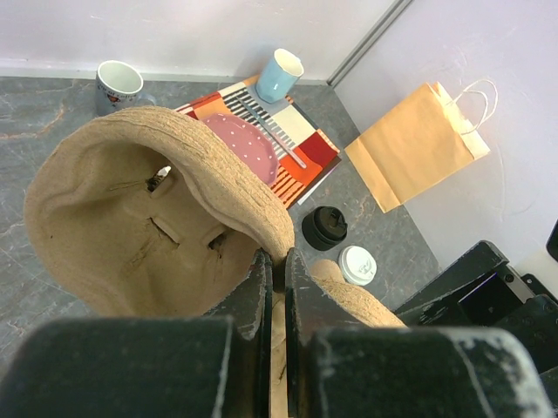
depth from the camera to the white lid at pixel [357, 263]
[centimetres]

Approximately 74.8 cm

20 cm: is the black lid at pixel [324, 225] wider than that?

Nope

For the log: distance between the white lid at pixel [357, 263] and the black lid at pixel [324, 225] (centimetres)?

Approximately 12.7 cm

